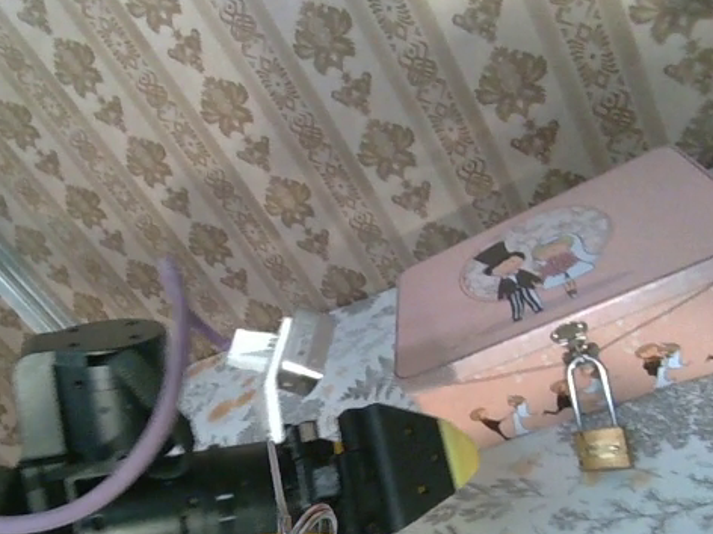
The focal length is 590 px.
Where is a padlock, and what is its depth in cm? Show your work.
Pixel: (601, 447)
Edge pixels: (581, 355), (607, 470)
Span in the image = √((607 − 581)² + (470 − 355)²) = 118 px
Physical span ≈ 7.4 cm
Distance from the camera = focal length × physical span ÷ span in the image = 590 × 7.4 ÷ 118 = 37.0 cm
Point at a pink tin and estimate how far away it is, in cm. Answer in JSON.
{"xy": [648, 254], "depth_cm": 37.4}
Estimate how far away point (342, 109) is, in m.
0.65
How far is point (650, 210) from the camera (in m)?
0.41
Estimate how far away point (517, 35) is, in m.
0.55
